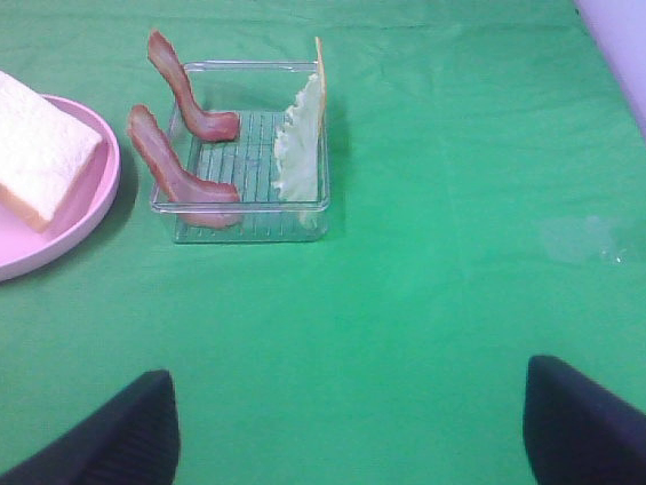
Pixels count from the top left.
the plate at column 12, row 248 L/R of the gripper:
left
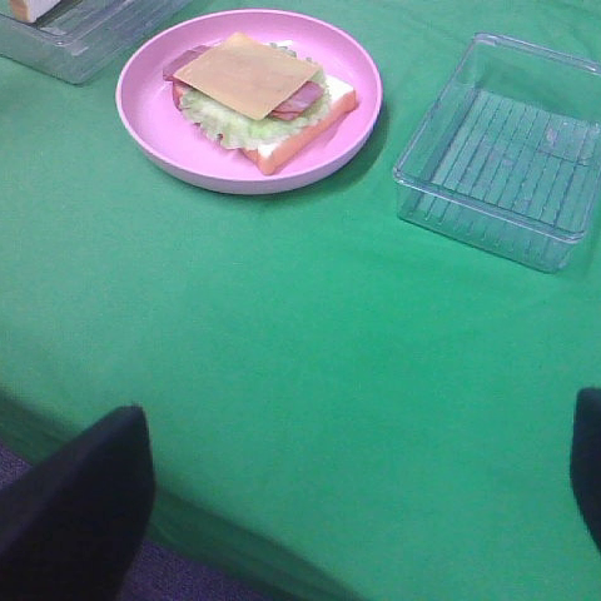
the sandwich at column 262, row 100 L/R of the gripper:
left
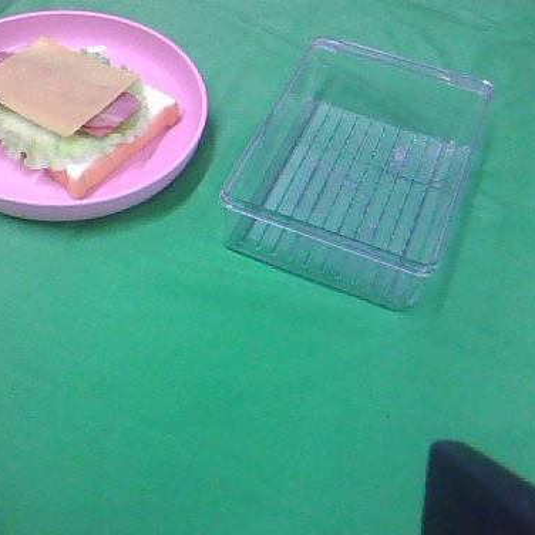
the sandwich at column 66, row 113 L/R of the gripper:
left
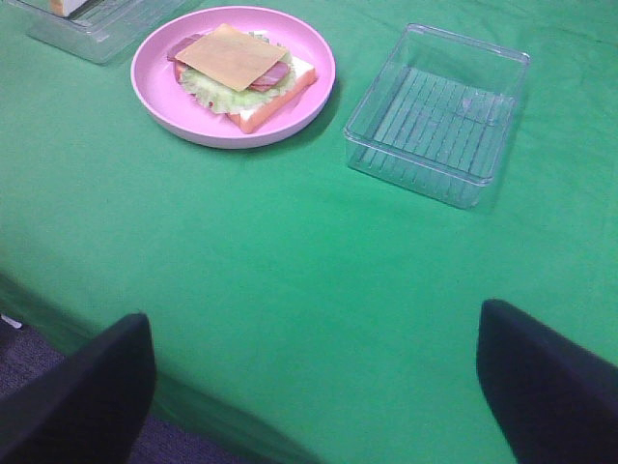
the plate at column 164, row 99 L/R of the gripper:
left
